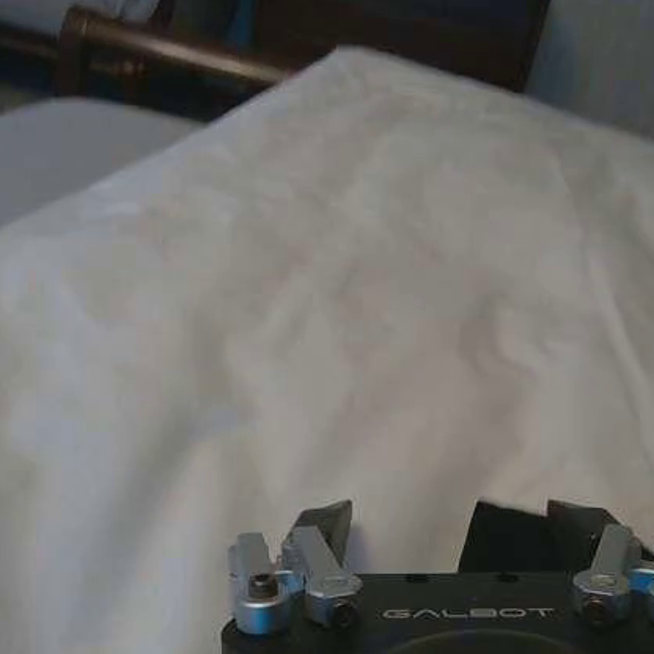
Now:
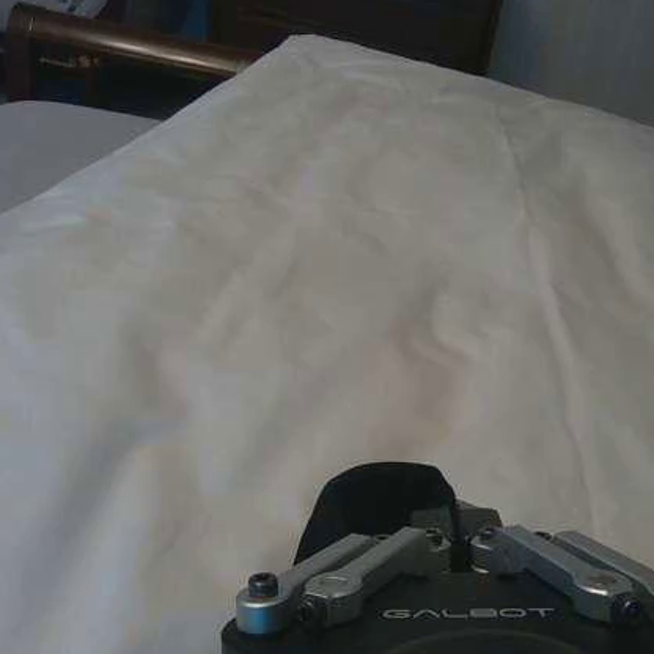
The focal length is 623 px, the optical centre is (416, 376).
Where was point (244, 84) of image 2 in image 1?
[294, 91]
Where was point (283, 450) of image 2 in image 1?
[351, 454]
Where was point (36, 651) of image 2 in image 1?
[101, 651]
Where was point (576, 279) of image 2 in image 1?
[636, 300]
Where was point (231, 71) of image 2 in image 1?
[276, 79]
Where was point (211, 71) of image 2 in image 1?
[254, 78]
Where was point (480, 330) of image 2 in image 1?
[544, 345]
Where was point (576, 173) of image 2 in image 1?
[626, 197]
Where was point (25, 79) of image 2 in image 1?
[77, 78]
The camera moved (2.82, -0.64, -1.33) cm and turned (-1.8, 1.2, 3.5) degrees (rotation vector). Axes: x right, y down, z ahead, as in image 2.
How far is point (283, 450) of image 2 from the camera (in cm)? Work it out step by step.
Match in image 1: (351, 454)
Lens distortion: small
Without the rotation = (351, 454) rotated by (1.8, -1.2, -3.5) degrees = (342, 439)
Shift in x = 342 - 283 = 59 px
Pixels from centre = 342 - 416 = -74 px
Depth = (focal length * move right - pixels from centre * move ahead) / shift = (623 * 2.82 - (-74) * (-1.33)) / 59 = (1756.86 - 98.42) / 59 = 1658.44 / 59 = 28.1 cm
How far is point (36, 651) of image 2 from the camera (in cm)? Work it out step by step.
Match in image 1: (101, 651)
Lens distortion: small
Without the rotation = (101, 651) rotated by (1.8, -1.2, -3.5) degrees = (106, 650)
Shift in x = 106 - 36 = 70 px
Pixels from centre = 106 - 416 = -310 px
Depth = (focal length * move right - pixels from centre * move ahead) / shift = (623 * 2.82 - (-310) * (-1.33)) / 70 = (1756.86 - 412.3) / 70 = 1344.56 / 70 = 19.2 cm
